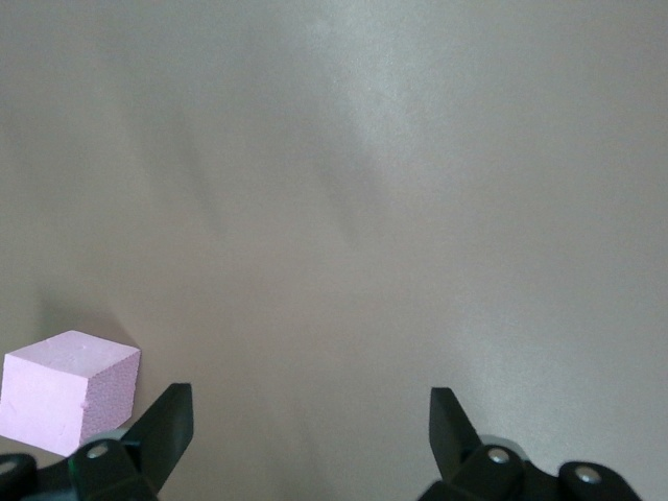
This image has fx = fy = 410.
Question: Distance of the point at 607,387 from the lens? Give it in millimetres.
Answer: 281 mm.

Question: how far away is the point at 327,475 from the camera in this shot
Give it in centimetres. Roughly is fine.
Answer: 31 cm.

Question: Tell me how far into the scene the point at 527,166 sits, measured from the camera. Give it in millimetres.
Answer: 274 mm.

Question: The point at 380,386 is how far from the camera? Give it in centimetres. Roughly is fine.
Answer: 30 cm.

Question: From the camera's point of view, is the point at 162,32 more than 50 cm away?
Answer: No.

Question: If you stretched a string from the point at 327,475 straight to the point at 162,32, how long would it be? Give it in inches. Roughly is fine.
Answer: 14 in.

